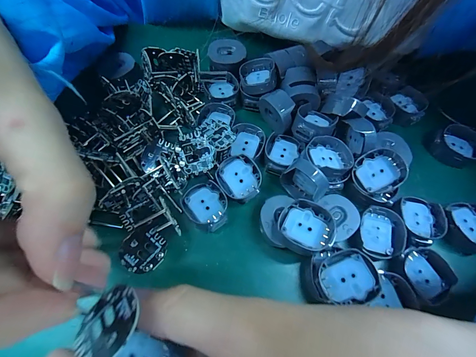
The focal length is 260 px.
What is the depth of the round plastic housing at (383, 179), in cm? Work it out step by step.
Edges: (351, 175), (408, 175)
Real span: about 3.3 cm
Span in the image = 408 - 351 = 57 px
Depth = focal length * real span / span in the image = 260 * 3.3 / 57 = 15.1 cm
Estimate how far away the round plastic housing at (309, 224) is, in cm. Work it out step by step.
Edges: (277, 227), (335, 227)
Real span: about 3.1 cm
Span in the image = 335 - 277 = 58 px
Depth = focal length * real span / span in the image = 260 * 3.1 / 58 = 13.9 cm
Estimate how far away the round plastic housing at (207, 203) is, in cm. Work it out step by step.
Edges: (190, 187), (222, 226)
Real span: about 2.9 cm
Span in the image = sqrt((222 - 190)^2 + (226 - 187)^2) = 50 px
Depth = focal length * real span / span in the image = 260 * 2.9 / 50 = 15.1 cm
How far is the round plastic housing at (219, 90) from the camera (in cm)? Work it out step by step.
Edges: (199, 86), (239, 86)
Real span: about 2.9 cm
Span in the image = 239 - 199 = 40 px
Depth = focal length * real span / span in the image = 260 * 2.9 / 40 = 18.9 cm
